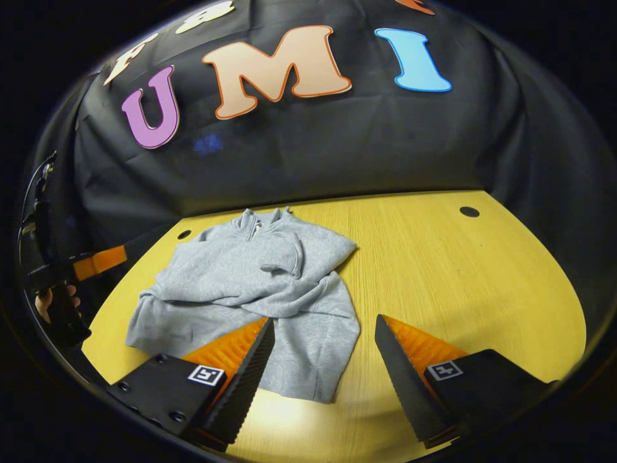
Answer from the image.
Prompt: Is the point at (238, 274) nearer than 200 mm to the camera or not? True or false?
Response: false

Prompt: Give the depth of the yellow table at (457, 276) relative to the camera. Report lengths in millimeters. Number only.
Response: 268

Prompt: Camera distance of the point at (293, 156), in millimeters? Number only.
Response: 539

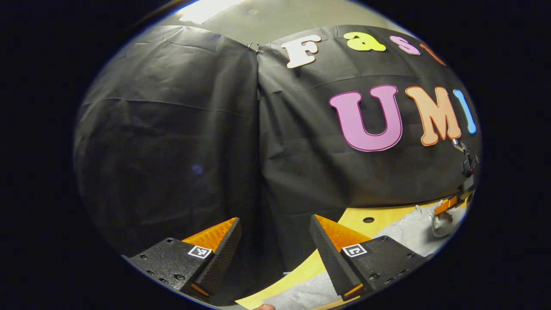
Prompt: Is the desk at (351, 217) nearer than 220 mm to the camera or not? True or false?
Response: false

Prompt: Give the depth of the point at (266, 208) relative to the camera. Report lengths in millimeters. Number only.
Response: 700

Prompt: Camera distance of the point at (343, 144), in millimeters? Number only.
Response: 568

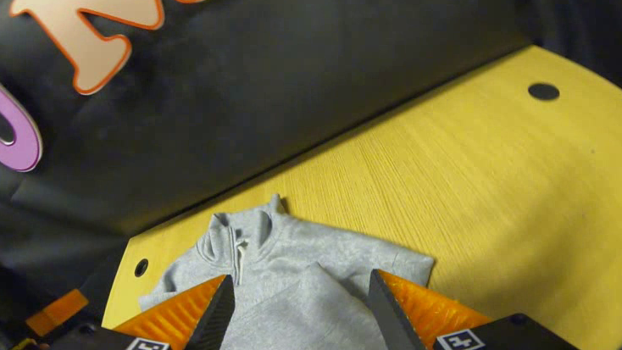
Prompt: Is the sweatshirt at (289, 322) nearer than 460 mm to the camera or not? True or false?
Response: true

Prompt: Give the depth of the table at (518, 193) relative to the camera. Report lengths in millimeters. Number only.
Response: 250

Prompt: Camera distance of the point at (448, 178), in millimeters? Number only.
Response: 325

